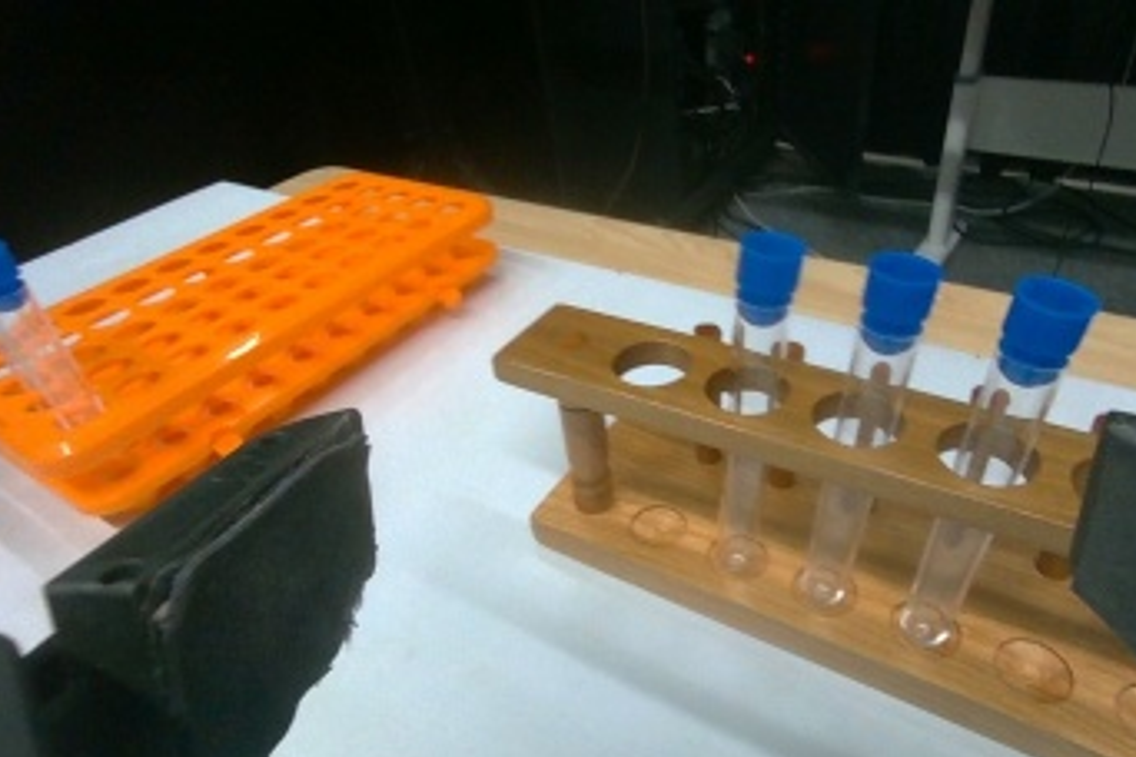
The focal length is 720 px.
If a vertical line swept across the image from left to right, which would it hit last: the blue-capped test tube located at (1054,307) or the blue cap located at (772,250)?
the blue-capped test tube
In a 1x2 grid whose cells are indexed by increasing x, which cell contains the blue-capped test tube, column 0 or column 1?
column 1
